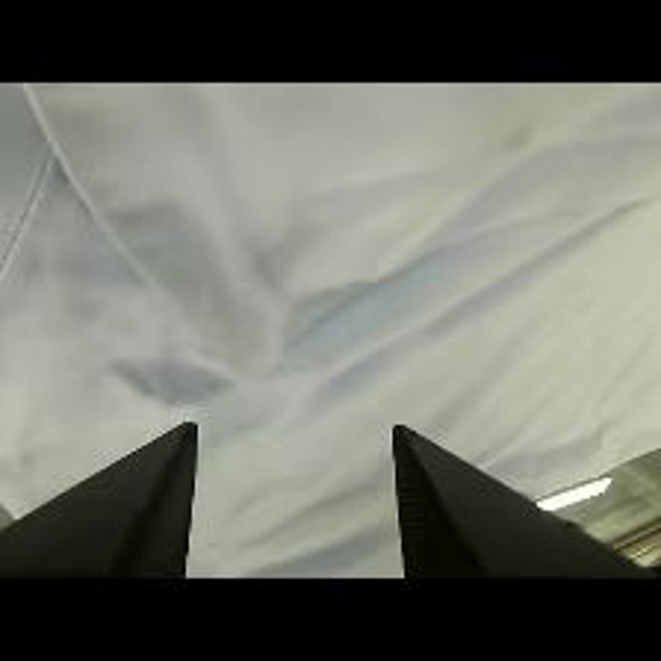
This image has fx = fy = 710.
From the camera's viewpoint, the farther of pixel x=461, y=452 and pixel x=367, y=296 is pixel x=461, y=452.
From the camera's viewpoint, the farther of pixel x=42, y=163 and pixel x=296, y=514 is pixel x=296, y=514.
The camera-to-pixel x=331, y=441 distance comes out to 28 cm.
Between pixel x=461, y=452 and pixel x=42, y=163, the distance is 24 cm.
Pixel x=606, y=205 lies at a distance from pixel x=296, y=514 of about 18 cm.
